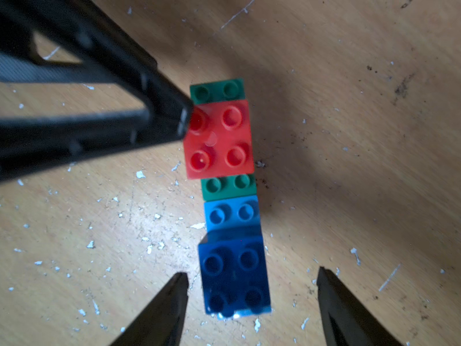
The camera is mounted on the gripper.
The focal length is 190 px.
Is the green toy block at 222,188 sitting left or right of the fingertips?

Left, judging by the image.

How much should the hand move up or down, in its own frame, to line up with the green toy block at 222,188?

Go 3.1 cm up.

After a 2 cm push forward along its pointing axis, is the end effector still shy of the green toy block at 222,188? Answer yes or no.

yes

